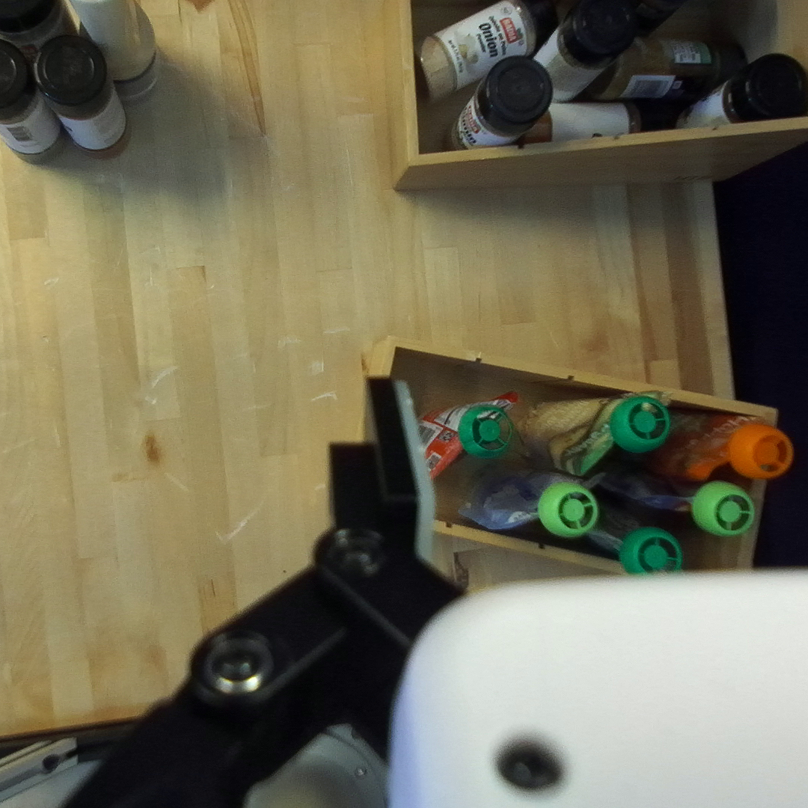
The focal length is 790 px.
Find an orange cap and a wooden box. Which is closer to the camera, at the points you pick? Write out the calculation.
Orange cap: pixel (760, 447), depth ≈ 45.0 cm
Wooden box: pixel (675, 161), depth ≈ 57.0 cm
Comparison: 45.0 < 57.0
Closer: orange cap
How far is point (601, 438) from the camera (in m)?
0.481
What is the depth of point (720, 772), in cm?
6.6
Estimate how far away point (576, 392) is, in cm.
60.7
